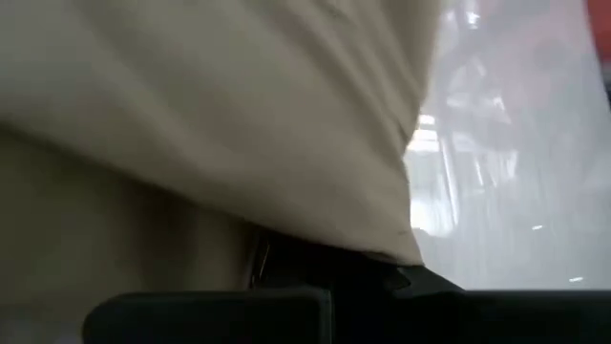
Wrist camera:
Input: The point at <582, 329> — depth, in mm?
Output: Approximately 36 mm.
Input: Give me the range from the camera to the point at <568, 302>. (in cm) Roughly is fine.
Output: About 3 cm.
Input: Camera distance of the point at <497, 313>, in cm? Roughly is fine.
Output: Looks like 3 cm.
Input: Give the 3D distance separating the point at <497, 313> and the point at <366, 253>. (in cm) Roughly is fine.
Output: Roughly 4 cm in a straight line.
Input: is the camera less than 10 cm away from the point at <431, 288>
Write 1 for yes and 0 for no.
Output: 1
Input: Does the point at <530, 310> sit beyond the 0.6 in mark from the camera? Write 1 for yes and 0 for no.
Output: 1
